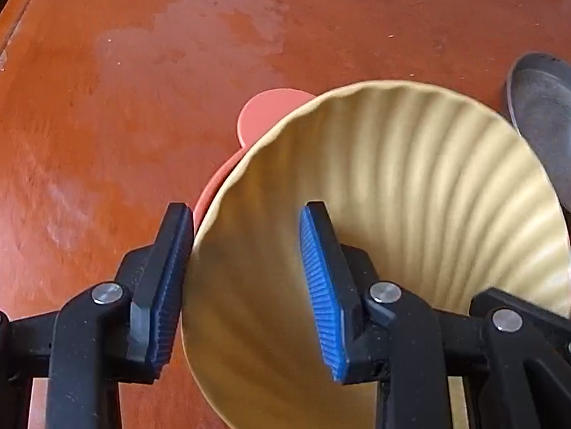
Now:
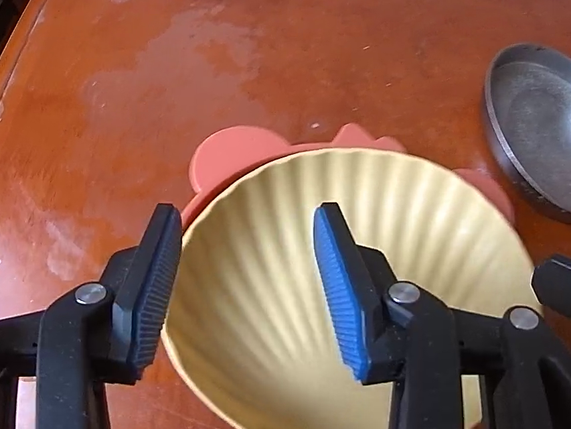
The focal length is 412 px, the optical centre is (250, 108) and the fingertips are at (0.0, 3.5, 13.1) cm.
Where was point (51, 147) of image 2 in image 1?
[58, 102]
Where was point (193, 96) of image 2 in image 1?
[214, 63]
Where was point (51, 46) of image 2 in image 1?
out of view
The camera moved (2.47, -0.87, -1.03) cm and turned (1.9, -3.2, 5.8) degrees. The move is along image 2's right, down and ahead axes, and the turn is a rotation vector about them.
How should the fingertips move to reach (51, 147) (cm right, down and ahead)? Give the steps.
In image 1: (58, 102)
Lens distortion: too large to triangulate
Depth by eye ≈ 21.8 cm
Right of the camera ≈ -11.5 cm
Down from the camera ≈ 2.2 cm
Offset = (right, down, depth) - fingertips = (-11.5, 2.2, 21.8) - (0.0, 3.5, 13.1) = (-11.5, -1.3, 8.7) cm
Would the fingertips close on that exact spot? no
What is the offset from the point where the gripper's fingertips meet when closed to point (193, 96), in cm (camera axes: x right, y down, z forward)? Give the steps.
In image 1: (214, 63)
Lens distortion: small
Without the rotation = (214, 63) rotated by (-1.9, 3.2, -5.8) degrees = (233, 80)
Shift in x = 233 - 193 = 40 px
Pixels from centre = 233 - 250 = -17 px
Depth = (focal length · move right - pixels from centre · move ahead) / shift = (412 · 2.47 - (-17) · (-1.03)) / 40 = (1017.64 - 17.51) / 40 = 1000.13 / 40 = 25.0 cm
Right of the camera = (x - centre x) · depth / focal length = (193 - 250) · 25.0 / 412 = -3.5 cm
Down from the camera = (y - centre y) · depth / focal length = (96 - 108) · 25.0 / 412 = -0.7 cm
Offset = (right, down, depth) - fingertips = (-3.5, -0.7, 25.0) - (0.0, 3.5, 13.1) = (-3.5, -4.2, 11.9) cm
Would the fingertips close on that exact spot? no
